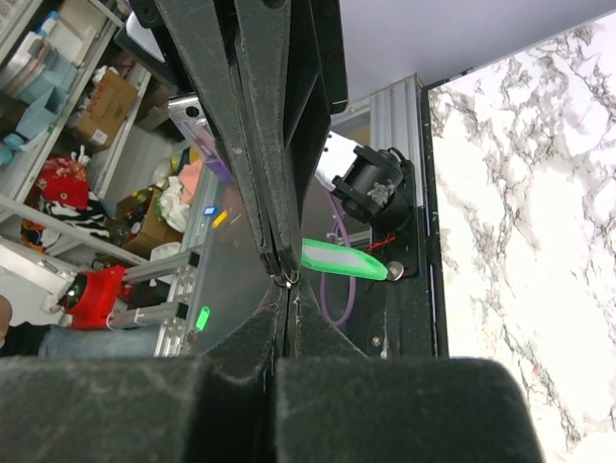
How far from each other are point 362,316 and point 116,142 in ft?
6.606

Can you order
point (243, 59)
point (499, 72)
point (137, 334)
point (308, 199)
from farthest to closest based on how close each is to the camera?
point (137, 334) → point (308, 199) → point (499, 72) → point (243, 59)

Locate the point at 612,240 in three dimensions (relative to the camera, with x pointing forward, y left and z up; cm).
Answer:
(42.4, -33.1, -0.9)

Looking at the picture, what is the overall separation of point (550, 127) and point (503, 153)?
0.212 ft

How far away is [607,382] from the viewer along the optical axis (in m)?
0.375

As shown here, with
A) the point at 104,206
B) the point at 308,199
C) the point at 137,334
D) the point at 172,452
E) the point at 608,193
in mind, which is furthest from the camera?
the point at 104,206

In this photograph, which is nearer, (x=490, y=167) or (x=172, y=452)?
(x=172, y=452)

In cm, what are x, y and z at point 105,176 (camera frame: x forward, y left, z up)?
(200.7, 102.9, 27.9)

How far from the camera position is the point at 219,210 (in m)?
0.910

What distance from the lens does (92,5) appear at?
2237mm

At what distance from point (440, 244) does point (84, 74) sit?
2205 mm

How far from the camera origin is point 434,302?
0.515m

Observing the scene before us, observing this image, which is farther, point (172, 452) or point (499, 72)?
point (499, 72)

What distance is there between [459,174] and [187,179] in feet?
5.729

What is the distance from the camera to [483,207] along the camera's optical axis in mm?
531

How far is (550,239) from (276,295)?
45.1cm

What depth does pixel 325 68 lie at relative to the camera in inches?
6.26

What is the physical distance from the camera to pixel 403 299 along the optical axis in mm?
542

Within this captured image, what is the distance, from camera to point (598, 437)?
1.189ft

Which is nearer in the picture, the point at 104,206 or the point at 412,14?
the point at 412,14

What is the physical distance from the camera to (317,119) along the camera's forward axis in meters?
0.166

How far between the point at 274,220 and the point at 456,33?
66.1 centimetres

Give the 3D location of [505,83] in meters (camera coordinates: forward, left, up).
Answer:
(0.599, -0.301, 0.226)
